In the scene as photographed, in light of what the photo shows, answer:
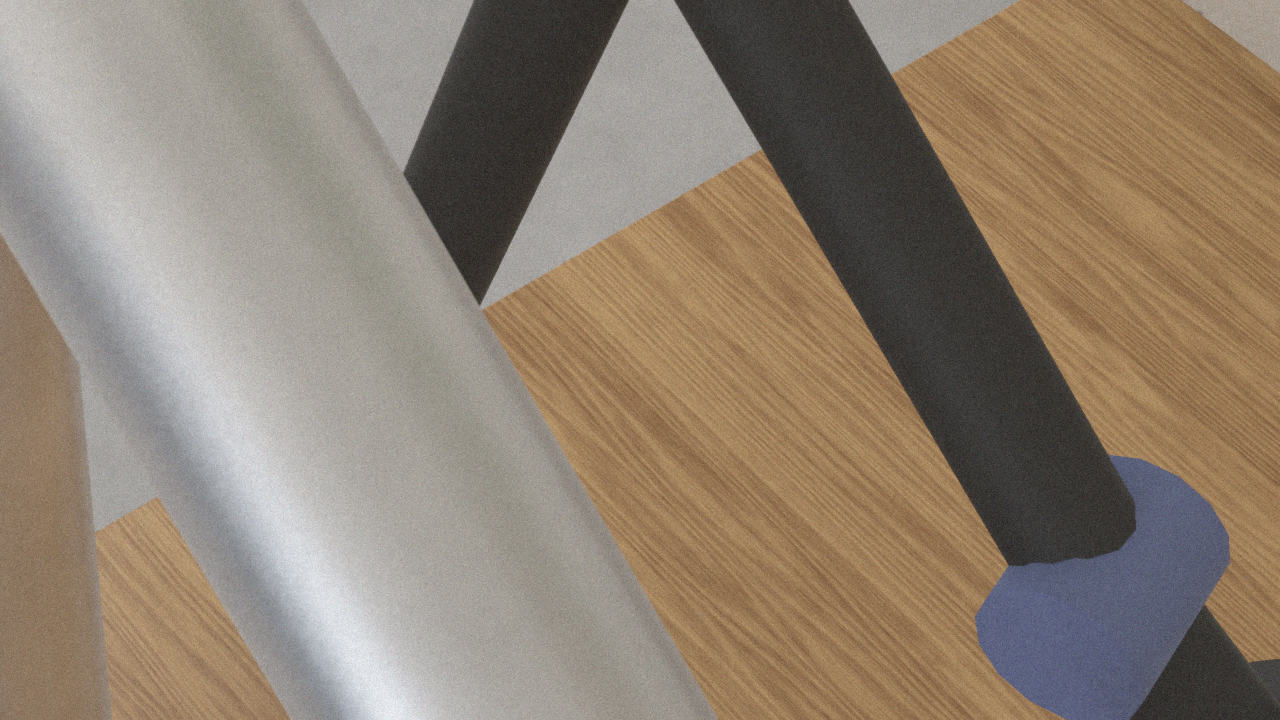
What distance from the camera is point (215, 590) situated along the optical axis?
0.47m

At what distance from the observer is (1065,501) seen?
0.78 metres

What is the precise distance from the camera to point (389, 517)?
44.0cm

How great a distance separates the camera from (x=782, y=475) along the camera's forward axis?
4.081 ft

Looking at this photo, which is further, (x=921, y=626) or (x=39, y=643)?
(x=921, y=626)

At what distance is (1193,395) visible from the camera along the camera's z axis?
4.193 feet

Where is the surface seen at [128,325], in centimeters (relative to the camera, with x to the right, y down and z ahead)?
(-8.0, -0.5, 44.0)

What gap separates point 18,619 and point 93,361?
0.887 ft

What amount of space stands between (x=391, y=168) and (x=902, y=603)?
767 millimetres

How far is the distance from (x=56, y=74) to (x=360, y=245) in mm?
53

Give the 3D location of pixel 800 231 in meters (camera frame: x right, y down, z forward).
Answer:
(0.076, -0.061, 1.339)

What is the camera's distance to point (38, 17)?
0.43 meters

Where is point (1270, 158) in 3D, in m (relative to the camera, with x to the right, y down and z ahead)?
(0.308, -0.098, 1.377)

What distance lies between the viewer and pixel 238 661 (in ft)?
3.86

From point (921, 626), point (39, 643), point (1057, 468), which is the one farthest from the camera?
point (921, 626)

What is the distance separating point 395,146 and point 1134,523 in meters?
1.52

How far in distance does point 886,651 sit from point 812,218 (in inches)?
17.86

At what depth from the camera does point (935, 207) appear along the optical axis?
2.489 ft

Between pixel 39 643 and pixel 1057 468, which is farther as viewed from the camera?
pixel 1057 468

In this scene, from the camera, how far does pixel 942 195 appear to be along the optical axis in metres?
0.76

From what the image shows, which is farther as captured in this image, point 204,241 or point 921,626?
point 921,626

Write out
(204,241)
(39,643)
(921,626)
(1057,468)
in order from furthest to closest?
(921,626) > (1057,468) > (39,643) > (204,241)

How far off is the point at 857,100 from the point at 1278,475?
56.4 cm
